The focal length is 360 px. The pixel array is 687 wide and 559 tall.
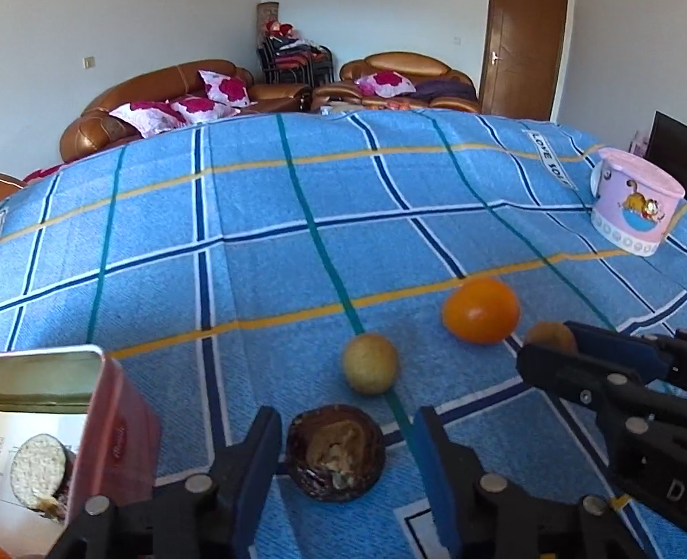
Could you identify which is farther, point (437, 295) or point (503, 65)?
point (503, 65)

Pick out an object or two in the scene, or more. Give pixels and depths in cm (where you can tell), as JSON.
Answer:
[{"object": "small yellow fruit", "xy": [370, 364], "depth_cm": 14.4}, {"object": "dark halved fruit shell", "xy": [337, 461], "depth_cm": 10.6}, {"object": "open pink tin", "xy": [10, 423]}]

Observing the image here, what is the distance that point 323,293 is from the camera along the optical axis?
0.201 meters

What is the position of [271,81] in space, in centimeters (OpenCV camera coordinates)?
(-77.3, -217.1, 337.2)

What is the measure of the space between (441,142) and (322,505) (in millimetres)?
330

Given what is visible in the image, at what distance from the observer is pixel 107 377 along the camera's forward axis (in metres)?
0.101

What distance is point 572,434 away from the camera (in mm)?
129

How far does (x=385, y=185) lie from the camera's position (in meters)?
0.293

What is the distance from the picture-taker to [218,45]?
2828mm

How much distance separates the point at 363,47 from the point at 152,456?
14.077 ft

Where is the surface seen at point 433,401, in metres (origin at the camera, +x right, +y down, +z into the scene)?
(0.041, 0.054, 0.148)

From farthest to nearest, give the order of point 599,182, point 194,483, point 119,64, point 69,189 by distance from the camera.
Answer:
point 119,64, point 599,182, point 69,189, point 194,483

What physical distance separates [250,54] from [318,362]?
4.211 metres

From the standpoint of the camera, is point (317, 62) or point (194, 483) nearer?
point (194, 483)

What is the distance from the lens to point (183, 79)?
7.617 feet

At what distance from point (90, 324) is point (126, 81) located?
273.0 centimetres

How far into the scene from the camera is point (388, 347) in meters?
0.151

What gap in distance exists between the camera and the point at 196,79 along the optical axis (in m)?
2.430
